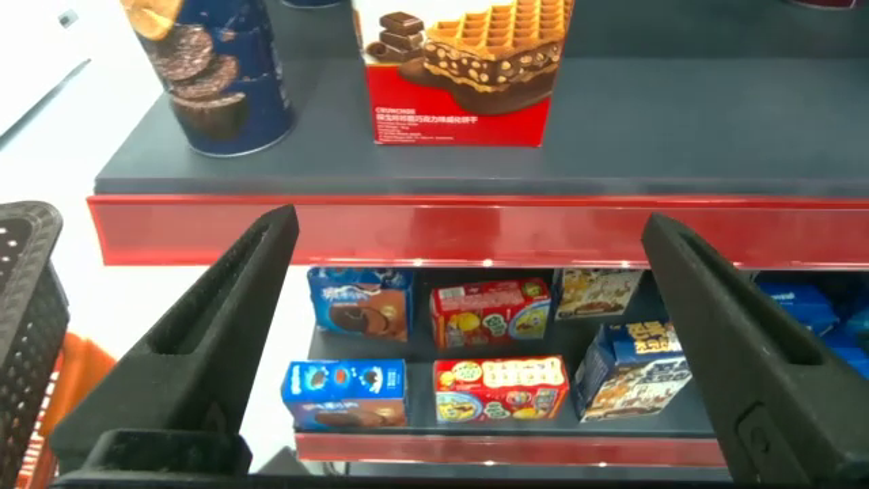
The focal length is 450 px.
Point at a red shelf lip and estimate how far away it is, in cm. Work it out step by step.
Location: (543, 232)
Opposite edges: (478, 196), (478, 265)
Span in pixels = 265 − 196 = 69 px
Physical span ≈ 4.0 cm
Distance = focal length × physical span ÷ span in pixels = 450 × 4.0 ÷ 69 = 26.1 cm
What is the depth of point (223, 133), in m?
0.251
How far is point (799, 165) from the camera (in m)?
0.245
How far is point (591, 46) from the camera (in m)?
0.334
